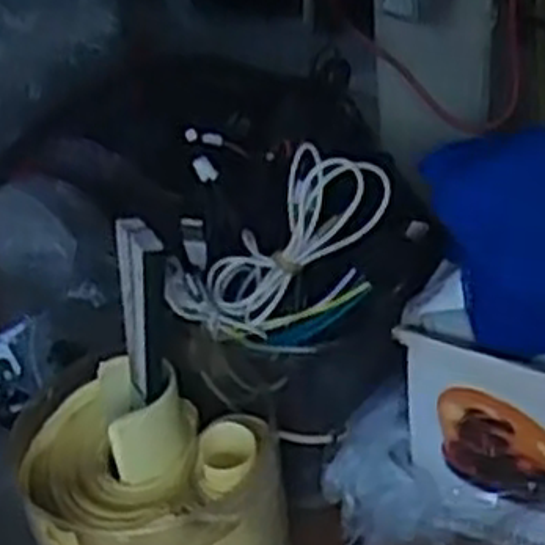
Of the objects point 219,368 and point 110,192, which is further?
point 110,192

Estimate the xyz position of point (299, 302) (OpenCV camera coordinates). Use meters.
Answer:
(0.013, 0.015, 0.542)

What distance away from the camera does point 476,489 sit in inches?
22.13

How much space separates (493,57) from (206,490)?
0.29m

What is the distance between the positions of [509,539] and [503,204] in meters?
0.18

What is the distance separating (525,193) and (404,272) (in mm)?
68

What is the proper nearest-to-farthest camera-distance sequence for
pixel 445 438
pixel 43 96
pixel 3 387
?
pixel 445 438, pixel 3 387, pixel 43 96

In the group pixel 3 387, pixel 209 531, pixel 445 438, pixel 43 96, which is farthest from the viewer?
pixel 43 96

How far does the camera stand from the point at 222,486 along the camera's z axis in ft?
1.71

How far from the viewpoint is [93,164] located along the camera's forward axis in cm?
71.0

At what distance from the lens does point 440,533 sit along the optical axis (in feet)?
1.94

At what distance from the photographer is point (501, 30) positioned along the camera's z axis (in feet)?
2.00

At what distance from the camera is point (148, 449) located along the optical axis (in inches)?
20.62

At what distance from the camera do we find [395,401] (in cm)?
56.6

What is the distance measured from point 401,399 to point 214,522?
0.397 feet

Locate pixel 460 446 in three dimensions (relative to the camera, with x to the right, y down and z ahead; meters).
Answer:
(0.095, 0.088, 0.550)

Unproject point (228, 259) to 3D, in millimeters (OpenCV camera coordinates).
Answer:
(-21, -6, 546)

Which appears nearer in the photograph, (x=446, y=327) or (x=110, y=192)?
(x=446, y=327)

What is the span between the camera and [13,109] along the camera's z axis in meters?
0.67

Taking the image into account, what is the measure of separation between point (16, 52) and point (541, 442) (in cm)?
38.0

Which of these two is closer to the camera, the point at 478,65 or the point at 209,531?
the point at 209,531

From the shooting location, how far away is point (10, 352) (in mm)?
620
